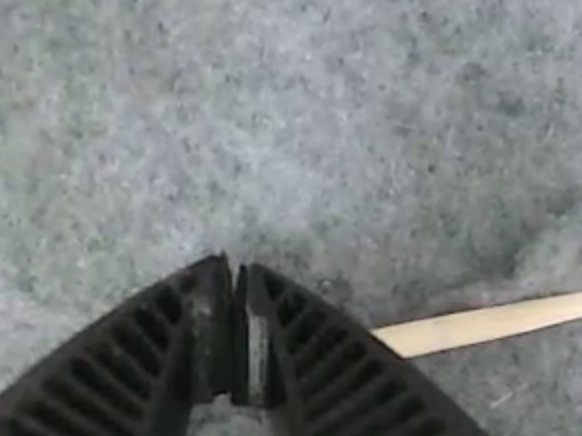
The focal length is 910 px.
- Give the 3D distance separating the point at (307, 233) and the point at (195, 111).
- 0.028 m or so.
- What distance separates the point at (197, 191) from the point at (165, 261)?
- Roughly 0.013 m in a straight line.
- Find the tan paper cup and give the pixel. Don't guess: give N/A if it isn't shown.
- N/A
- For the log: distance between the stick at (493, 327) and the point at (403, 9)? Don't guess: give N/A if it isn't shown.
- approx 0.060 m
